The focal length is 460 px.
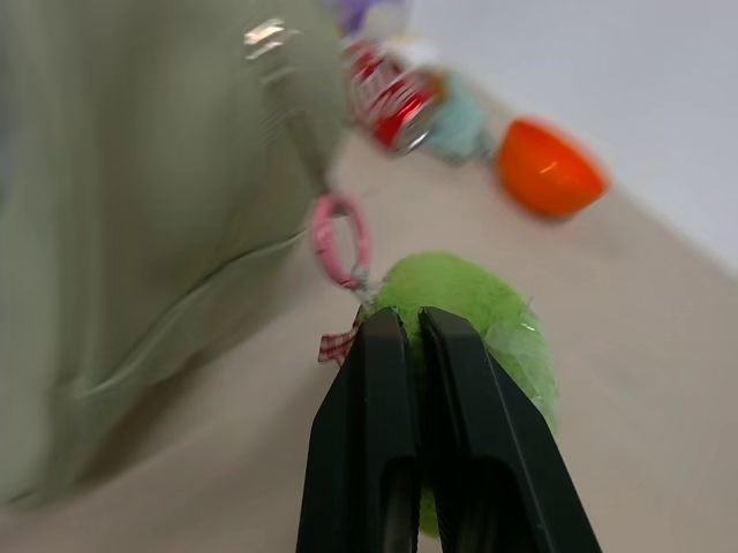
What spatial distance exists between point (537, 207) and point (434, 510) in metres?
0.409

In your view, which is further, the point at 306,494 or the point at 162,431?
the point at 162,431

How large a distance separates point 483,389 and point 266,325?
0.173m

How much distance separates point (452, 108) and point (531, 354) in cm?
38.8

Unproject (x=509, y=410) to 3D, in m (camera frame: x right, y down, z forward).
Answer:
(0.021, 0.020, 0.067)

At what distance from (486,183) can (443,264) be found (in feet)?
1.152

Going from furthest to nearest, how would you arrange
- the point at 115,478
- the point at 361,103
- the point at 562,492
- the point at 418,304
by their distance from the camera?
the point at 361,103 > the point at 115,478 > the point at 418,304 > the point at 562,492

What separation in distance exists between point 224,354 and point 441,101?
1.044ft

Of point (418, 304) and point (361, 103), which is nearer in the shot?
point (418, 304)

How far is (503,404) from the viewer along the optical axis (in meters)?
0.066

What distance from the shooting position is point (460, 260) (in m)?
0.126

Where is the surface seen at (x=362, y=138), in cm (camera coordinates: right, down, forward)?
(-0.2, -12.0, 40.4)

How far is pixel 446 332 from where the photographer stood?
0.262ft

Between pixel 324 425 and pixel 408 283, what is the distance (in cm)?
5.4

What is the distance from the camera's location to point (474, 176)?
17.58 inches

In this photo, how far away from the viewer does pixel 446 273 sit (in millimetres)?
119

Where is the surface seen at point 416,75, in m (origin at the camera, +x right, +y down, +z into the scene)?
(0.046, -0.177, 0.405)

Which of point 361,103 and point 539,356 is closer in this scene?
point 539,356

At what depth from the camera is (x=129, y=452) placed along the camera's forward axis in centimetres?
16.9

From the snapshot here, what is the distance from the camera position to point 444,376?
7.1 cm

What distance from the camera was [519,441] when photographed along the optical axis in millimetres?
62

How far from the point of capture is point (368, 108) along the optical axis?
384 mm

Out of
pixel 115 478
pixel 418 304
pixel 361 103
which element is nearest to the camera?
pixel 418 304
